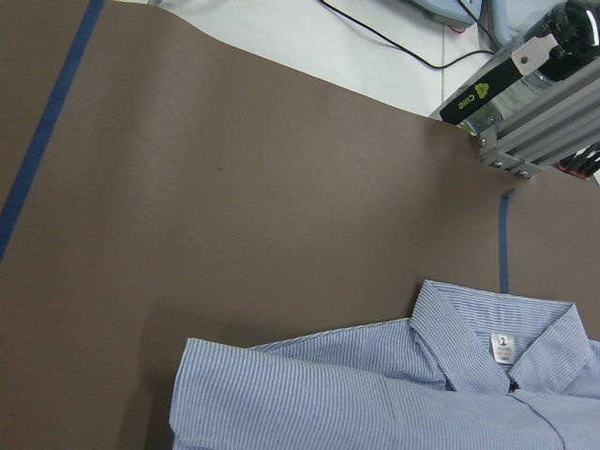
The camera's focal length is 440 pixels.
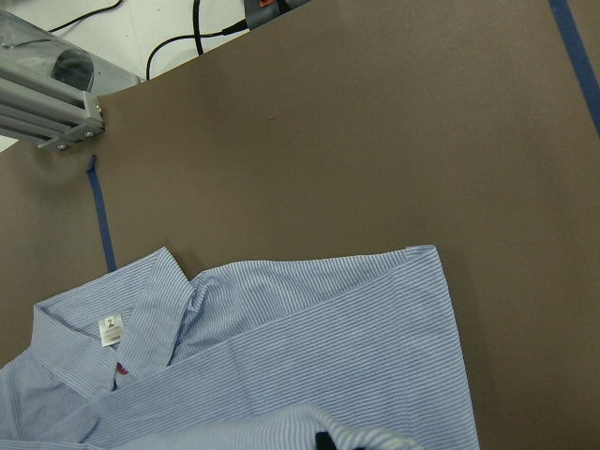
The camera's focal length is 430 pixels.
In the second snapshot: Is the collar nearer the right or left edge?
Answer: Left.
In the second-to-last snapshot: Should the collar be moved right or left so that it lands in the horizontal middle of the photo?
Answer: Left.
